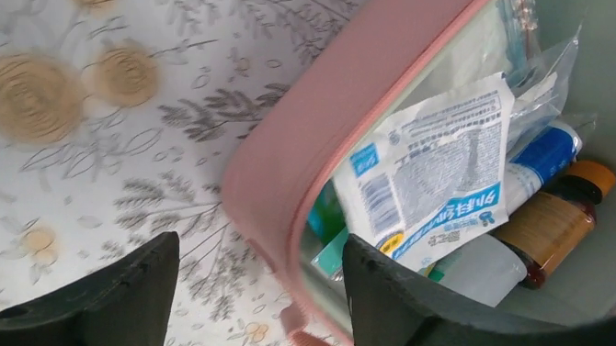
Prompt: If the white gauze packet at pixel (x=417, y=179) started tipping sideways toward the brown bottle at pixel (x=547, y=227), which side of the white gauze packet at pixel (x=417, y=179), left or right as the camera sees it, would need a brace?
Response: right

Prompt: Scanning the image left to right, which of the brown bottle at pixel (x=547, y=227) or the white gauze packet at pixel (x=417, y=179) would the arm reach last?
Response: the brown bottle

